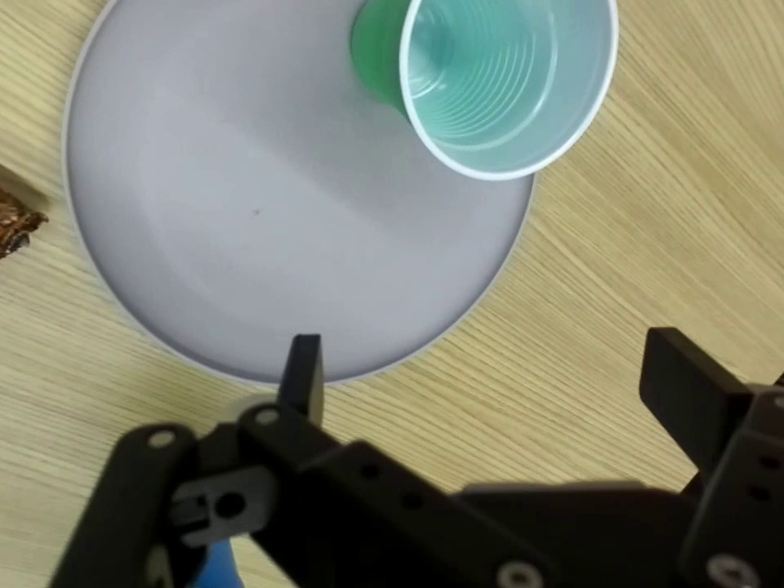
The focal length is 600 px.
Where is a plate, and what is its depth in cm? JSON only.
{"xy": [277, 221], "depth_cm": 34.2}
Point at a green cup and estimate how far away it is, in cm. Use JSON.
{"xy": [491, 68], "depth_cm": 29.0}
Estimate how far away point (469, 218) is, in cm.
37.6
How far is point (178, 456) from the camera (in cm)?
10.3
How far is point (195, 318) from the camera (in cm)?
34.8
